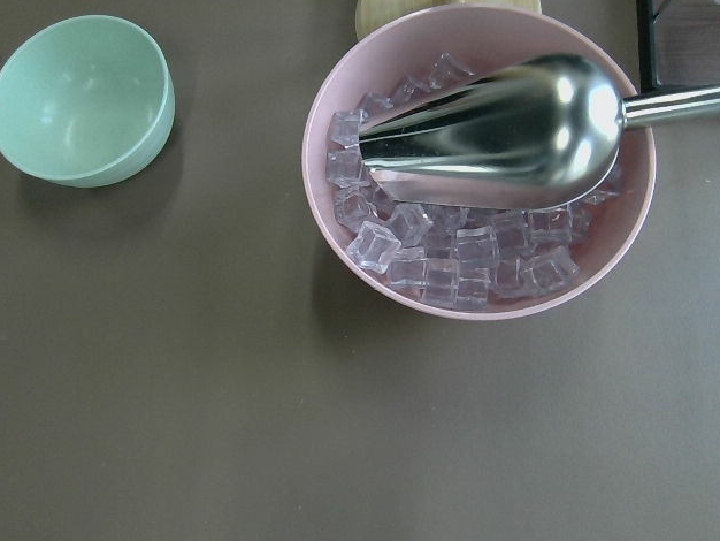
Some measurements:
depth of the spot at pixel (683, 253) - 37 centimeters
the spot at pixel (220, 59) camera range - 44 centimeters
estimated depth of the spot at pixel (378, 233) - 33 centimeters
depth reading for the spot at pixel (385, 188) - 33 centimeters
camera-to-spot at pixel (683, 525) distance - 33 centimeters
range the spot at pixel (683, 253) to the spot at pixel (385, 188) - 22 centimeters
